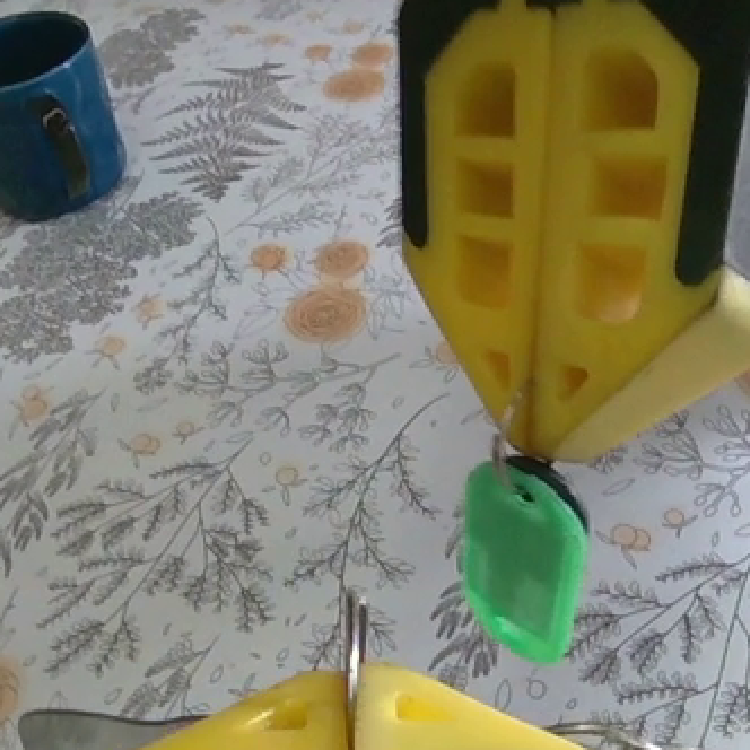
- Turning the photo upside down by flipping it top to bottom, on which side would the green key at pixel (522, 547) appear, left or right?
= right
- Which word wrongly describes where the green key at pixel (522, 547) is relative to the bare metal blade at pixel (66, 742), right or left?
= left
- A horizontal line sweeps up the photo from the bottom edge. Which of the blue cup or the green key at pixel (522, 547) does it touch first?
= the green key
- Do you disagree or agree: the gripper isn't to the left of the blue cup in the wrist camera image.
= agree
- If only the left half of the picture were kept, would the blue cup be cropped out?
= no
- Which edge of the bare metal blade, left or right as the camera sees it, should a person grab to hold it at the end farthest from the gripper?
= left
